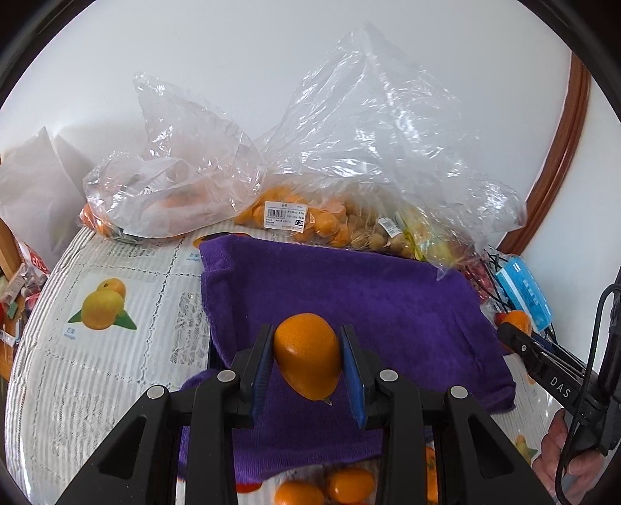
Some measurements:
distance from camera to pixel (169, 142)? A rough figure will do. It's about 16 centimetres away.
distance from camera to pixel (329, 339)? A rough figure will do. It's about 11 centimetres away.
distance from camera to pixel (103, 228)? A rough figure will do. It's about 21 centimetres away.
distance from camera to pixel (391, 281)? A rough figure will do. It's about 30 centimetres away.
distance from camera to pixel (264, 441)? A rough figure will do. It's about 14 centimetres away.
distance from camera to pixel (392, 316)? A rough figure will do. It's about 27 centimetres away.
